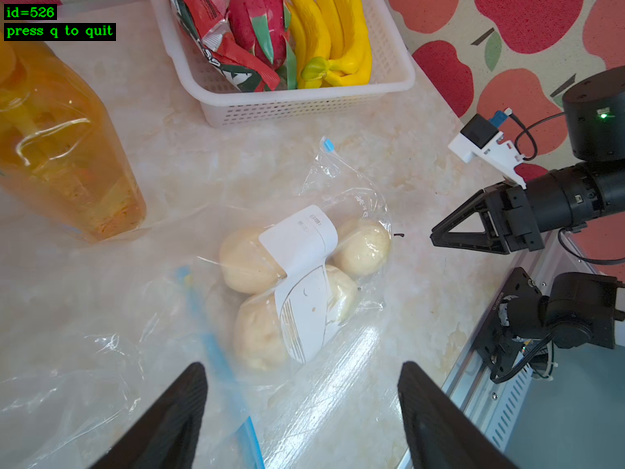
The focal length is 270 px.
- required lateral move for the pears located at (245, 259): left
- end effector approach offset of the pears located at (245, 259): 7.3 in
